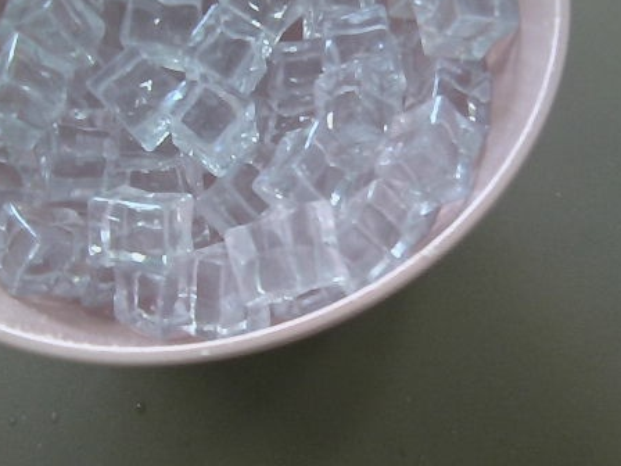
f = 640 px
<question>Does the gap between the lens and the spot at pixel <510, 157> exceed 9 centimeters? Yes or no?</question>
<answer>Yes</answer>
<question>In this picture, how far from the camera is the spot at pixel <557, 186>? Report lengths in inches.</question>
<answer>9.6 inches</answer>
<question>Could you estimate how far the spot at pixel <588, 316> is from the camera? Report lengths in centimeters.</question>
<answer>22.6 centimeters</answer>
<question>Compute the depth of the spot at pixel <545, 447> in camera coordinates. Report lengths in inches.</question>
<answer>8.3 inches</answer>
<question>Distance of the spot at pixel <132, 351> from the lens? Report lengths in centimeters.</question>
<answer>12.9 centimeters</answer>
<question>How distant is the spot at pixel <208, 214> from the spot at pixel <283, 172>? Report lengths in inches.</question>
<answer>1.0 inches</answer>
